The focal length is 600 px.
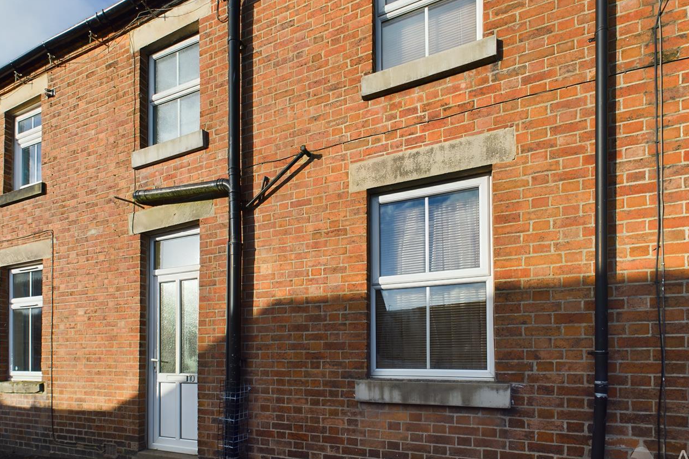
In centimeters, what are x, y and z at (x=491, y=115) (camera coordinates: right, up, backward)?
(121, 94, -493)

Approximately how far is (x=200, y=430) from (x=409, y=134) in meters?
3.90

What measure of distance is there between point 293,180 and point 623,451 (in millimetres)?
3610

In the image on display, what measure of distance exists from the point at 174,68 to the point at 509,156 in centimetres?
477

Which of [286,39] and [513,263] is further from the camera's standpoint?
[286,39]

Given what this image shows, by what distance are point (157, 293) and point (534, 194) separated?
481 cm

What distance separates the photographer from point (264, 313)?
240 inches

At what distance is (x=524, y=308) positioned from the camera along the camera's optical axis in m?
4.65

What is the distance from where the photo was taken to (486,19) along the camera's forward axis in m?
5.05

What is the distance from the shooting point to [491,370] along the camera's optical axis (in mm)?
4891

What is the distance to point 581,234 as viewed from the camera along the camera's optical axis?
4444mm

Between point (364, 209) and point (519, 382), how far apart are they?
1.98 m

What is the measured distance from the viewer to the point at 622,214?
4.27 m

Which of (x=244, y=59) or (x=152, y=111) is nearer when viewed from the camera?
(x=244, y=59)

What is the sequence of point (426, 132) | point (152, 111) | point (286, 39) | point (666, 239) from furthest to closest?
1. point (152, 111)
2. point (286, 39)
3. point (426, 132)
4. point (666, 239)

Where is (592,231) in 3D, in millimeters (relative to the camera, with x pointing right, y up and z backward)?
(1795, -13, -4394)

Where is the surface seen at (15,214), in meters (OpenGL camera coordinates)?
(-5.04, 0.23, -9.05)

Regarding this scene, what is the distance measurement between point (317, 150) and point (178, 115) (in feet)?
8.46

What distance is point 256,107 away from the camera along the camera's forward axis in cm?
638

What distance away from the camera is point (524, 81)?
4.78 metres

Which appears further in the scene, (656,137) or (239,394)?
(239,394)

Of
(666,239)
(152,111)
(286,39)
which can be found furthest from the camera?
(152,111)

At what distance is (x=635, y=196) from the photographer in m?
4.23
